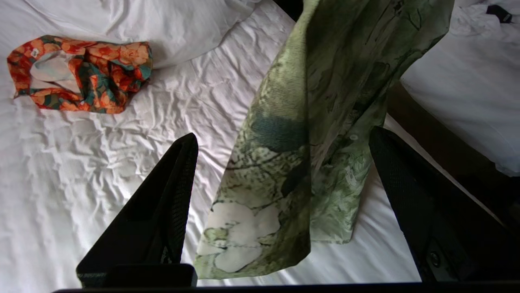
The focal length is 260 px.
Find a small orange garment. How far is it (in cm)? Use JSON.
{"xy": [78, 75], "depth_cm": 75.2}
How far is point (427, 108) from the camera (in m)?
1.264
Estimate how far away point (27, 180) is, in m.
0.691
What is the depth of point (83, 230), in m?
0.631
